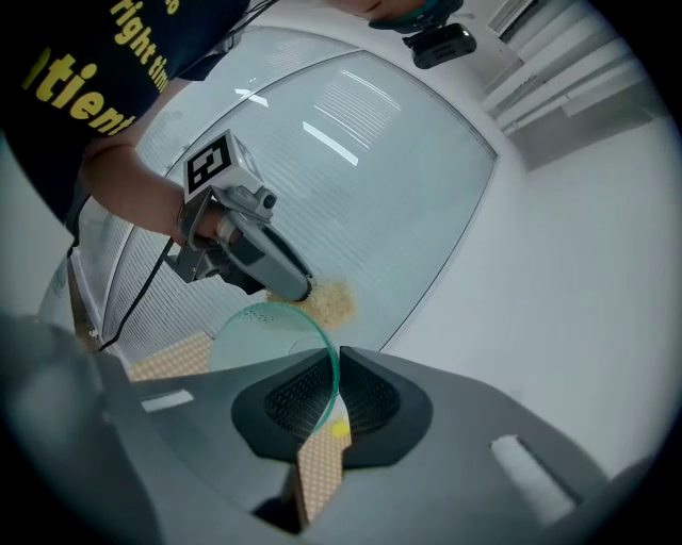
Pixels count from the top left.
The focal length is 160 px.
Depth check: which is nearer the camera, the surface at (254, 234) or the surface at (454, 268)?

surface at (254, 234)

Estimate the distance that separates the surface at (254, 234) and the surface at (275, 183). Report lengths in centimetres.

46.4

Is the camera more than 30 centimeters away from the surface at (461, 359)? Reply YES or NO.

YES

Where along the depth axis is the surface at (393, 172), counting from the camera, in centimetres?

53.5

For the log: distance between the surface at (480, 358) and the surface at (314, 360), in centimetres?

68.7

